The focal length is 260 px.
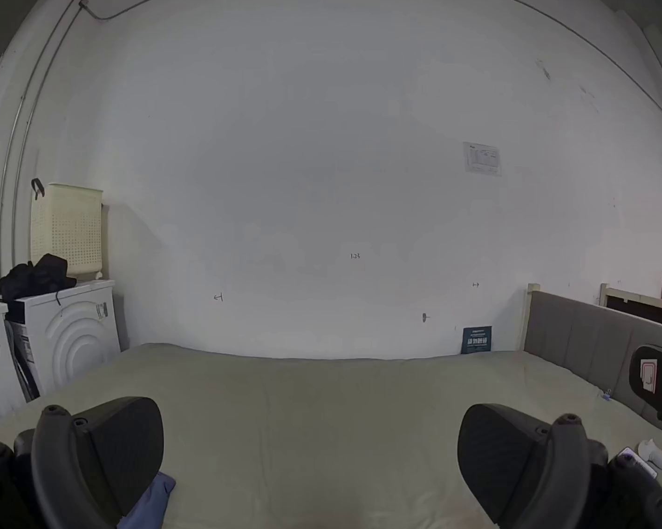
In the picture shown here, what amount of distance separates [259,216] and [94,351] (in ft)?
3.396

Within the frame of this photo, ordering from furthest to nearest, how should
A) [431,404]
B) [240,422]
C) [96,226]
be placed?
[96,226] > [431,404] > [240,422]

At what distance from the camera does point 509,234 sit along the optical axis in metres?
1.167

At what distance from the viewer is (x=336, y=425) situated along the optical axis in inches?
25.10

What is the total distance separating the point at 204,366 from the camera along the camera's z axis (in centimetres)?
94.6

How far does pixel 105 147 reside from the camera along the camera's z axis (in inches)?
43.48

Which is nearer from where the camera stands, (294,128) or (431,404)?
(431,404)

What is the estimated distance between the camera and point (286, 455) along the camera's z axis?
0.501 metres

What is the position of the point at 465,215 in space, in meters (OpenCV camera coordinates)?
(0.648, -0.240, 1.162)

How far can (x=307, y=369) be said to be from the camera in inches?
39.53

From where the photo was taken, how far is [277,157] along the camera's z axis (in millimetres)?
1130

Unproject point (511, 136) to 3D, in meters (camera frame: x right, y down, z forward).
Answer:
(1.001, -0.716, 1.141)

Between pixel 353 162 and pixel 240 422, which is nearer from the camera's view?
pixel 240 422

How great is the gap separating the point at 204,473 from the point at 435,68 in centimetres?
187.0

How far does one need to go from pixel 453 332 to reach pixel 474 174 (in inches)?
31.11

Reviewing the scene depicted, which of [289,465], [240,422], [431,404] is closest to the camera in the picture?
[289,465]

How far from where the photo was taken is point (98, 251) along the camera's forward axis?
3.432ft

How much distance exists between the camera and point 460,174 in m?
1.152

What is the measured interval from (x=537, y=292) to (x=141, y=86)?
2462 millimetres

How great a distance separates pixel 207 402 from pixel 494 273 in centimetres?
136.4

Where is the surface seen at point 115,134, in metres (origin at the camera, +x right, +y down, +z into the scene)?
(-1.264, -0.811, 1.100)

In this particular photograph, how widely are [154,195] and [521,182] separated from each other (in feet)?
6.332

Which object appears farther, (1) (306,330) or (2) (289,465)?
(1) (306,330)
